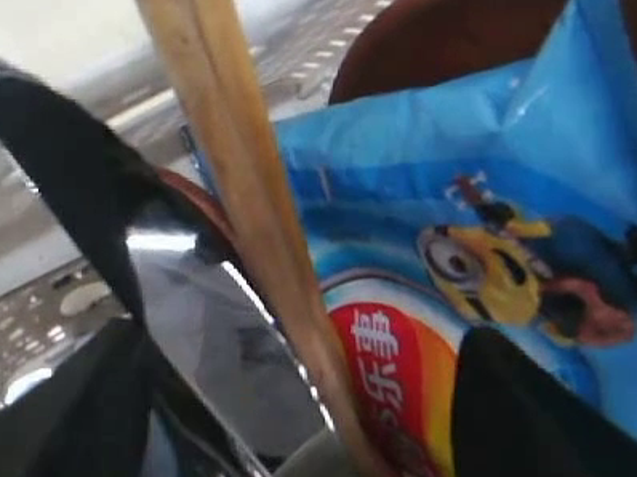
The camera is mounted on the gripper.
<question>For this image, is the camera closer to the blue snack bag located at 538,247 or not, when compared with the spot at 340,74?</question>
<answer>Yep.</answer>
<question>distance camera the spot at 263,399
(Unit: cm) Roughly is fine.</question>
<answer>13 centimetres.</answer>
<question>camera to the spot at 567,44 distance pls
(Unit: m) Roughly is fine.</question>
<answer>0.11 metres.</answer>
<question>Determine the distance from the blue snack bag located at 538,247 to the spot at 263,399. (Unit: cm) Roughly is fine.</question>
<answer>5 centimetres.</answer>
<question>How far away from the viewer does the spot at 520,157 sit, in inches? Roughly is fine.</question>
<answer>5 inches.</answer>
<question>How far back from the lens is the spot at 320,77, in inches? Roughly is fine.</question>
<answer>8 inches.</answer>
